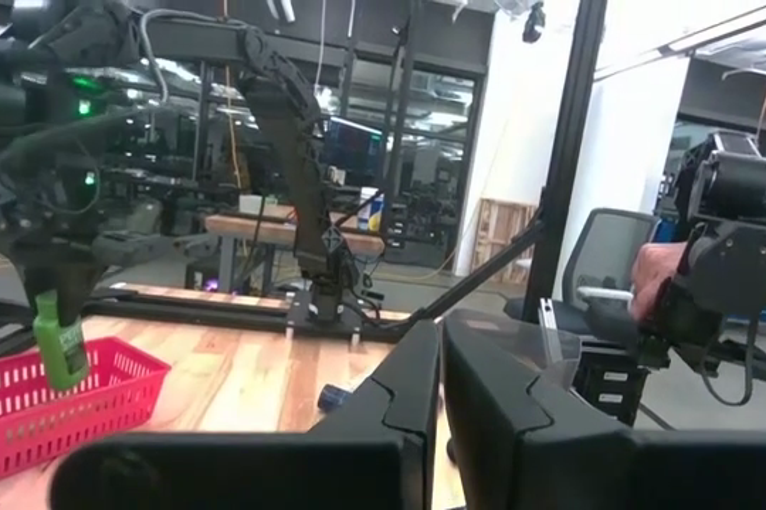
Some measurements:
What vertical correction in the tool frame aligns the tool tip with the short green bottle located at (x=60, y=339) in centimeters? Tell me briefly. I'd say 15.4 cm down.
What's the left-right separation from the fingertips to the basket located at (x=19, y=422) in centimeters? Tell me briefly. That's 30.2 cm to the left.
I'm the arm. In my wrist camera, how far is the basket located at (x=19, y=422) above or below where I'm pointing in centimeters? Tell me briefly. Should be 18.0 cm down.
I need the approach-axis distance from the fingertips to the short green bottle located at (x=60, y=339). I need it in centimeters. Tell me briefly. 26.6 cm from the fingertips.
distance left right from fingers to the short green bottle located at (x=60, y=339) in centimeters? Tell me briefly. Maybe 32.2 cm to the left.
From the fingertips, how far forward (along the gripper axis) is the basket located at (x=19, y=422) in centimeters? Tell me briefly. 18.5 cm in the pointing direction.
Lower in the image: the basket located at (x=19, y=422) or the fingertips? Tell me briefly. In the image, the basket located at (x=19, y=422) appears lower than the fingertips.
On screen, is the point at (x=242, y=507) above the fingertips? No.
